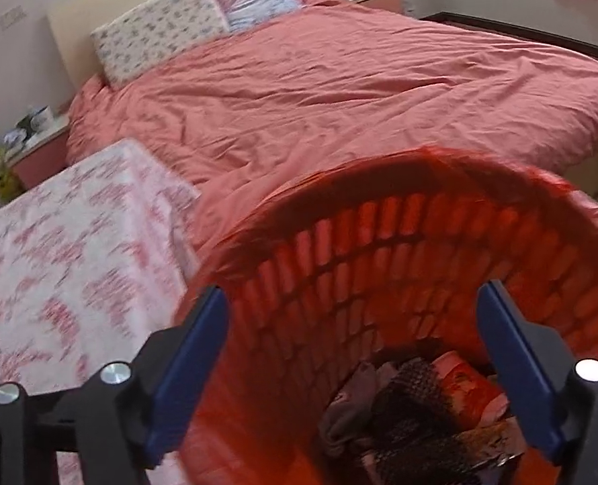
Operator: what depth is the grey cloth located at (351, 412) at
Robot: about 38.9 cm
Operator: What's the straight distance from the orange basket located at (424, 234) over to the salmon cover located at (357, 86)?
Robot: about 82.3 cm
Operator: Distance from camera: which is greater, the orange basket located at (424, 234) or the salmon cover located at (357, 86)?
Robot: the salmon cover
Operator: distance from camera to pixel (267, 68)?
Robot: about 139.9 cm
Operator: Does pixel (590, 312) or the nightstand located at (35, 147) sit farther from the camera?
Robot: the nightstand located at (35, 147)
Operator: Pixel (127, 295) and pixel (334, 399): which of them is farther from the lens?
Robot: pixel (334, 399)
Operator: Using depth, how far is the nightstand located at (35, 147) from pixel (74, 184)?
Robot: about 174.5 cm
